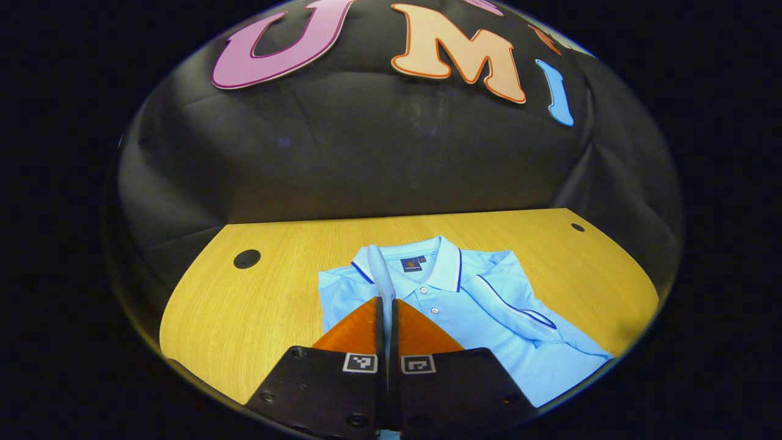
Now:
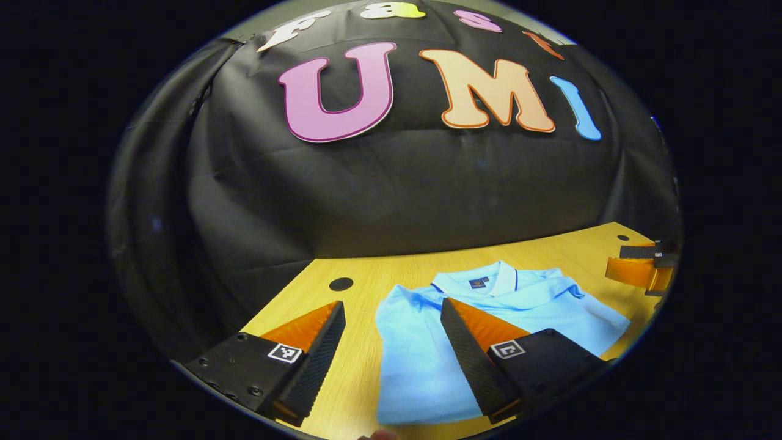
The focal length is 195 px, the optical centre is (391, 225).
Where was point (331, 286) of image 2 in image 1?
[236, 261]
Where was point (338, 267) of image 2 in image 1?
[247, 236]
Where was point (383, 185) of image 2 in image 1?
[301, 135]
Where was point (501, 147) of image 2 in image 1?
[458, 105]
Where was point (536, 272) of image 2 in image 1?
[484, 255]
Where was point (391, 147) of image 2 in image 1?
[319, 89]
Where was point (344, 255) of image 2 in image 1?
[257, 220]
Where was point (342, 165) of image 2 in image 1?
[257, 112]
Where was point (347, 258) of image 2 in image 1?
[259, 223]
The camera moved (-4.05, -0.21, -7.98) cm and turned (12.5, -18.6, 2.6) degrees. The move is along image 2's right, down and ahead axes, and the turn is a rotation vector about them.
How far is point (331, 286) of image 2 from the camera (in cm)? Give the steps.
Match in image 1: (236, 261)
Lens distortion: too large to triangulate
Estimated depth ≈ 37.5 cm
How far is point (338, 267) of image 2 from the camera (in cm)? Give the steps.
Match in image 1: (247, 236)
Lens distortion: too large to triangulate
Estimated depth ≈ 45.6 cm
